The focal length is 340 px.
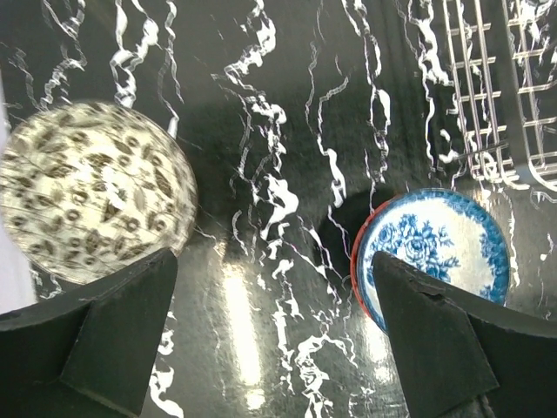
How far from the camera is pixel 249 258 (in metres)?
0.31

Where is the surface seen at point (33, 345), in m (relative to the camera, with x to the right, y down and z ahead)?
(-0.046, 0.025, 0.063)

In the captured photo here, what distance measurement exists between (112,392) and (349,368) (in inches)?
10.50

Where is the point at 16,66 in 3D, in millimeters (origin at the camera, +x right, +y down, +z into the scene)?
(-238, -132, 304)

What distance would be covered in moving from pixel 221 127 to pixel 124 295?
0.23m

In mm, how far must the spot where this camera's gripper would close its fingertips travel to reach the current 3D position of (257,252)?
165

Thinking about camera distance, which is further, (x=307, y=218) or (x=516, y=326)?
(x=307, y=218)

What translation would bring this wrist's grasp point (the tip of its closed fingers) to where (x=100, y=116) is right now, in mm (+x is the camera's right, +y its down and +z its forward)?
(-111, -80, 63)

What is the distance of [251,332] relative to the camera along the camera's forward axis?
31.2 centimetres

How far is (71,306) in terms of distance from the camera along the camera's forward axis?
0.267 ft

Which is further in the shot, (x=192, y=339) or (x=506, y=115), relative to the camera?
(x=192, y=339)

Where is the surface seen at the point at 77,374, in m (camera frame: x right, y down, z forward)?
(-0.046, 0.037, 0.077)

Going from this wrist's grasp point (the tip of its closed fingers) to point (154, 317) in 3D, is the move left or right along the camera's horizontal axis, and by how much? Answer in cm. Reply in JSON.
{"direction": "left", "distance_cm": 4.4}

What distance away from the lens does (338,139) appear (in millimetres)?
314

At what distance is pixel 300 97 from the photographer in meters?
0.31

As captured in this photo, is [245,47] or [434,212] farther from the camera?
[245,47]

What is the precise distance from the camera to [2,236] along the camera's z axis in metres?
0.30

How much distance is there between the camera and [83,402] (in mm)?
80

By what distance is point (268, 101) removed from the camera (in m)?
0.31

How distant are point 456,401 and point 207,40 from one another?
0.33m

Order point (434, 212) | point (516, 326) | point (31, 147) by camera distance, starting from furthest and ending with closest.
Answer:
point (434, 212), point (31, 147), point (516, 326)

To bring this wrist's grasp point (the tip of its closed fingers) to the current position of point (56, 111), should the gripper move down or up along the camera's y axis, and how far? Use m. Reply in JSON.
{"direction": "up", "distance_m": 0.078}

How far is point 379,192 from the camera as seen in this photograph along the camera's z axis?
316 mm

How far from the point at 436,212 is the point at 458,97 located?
12.7cm

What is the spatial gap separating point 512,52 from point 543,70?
0.17m

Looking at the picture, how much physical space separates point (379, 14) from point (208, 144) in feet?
0.66

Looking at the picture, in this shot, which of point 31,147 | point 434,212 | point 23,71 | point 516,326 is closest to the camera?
point 516,326
